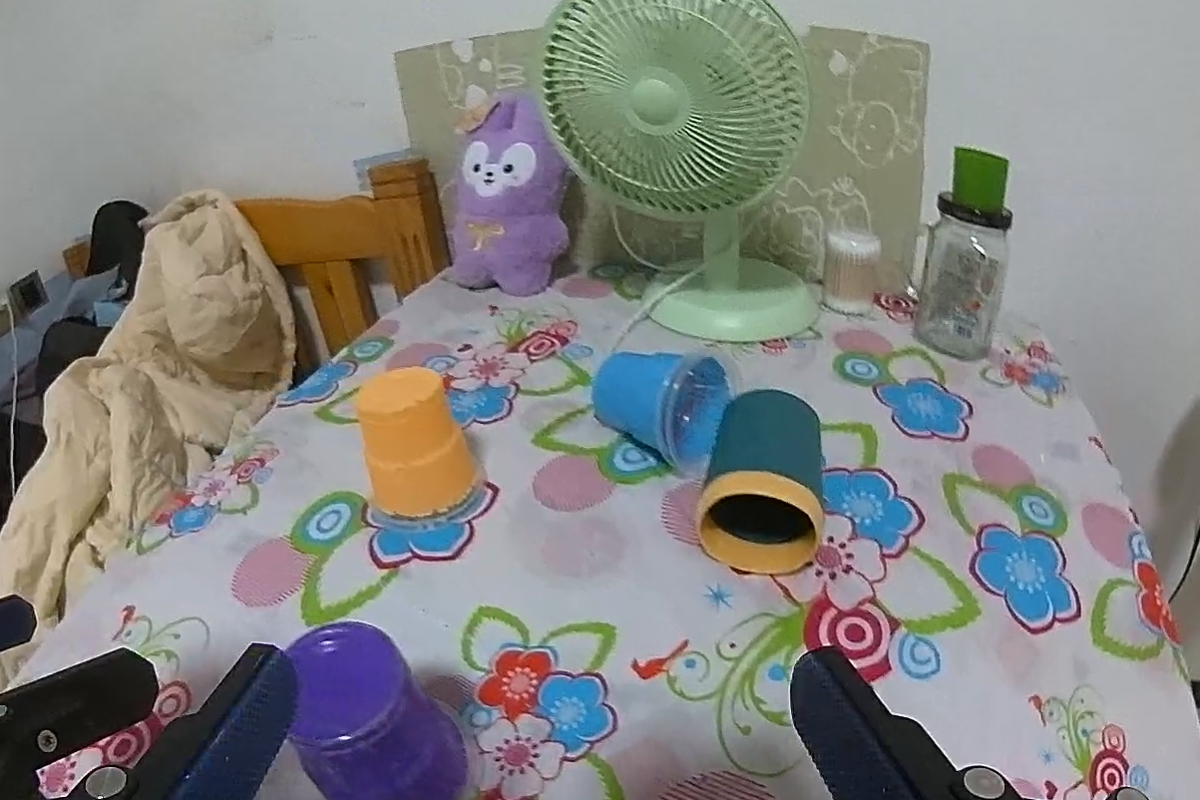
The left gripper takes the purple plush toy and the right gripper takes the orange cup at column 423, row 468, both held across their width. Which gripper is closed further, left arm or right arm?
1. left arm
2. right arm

2.

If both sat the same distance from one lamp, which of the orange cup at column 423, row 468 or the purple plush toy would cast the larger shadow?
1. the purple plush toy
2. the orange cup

1.

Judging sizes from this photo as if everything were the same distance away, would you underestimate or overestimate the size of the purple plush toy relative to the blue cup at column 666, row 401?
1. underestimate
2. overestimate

1.

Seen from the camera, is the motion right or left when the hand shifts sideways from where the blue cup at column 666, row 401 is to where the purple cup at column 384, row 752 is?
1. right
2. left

2.

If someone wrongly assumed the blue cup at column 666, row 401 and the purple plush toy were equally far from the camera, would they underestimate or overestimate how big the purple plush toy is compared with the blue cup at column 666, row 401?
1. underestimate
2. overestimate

1.

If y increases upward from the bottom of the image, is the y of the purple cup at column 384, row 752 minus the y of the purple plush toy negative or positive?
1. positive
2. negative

2.

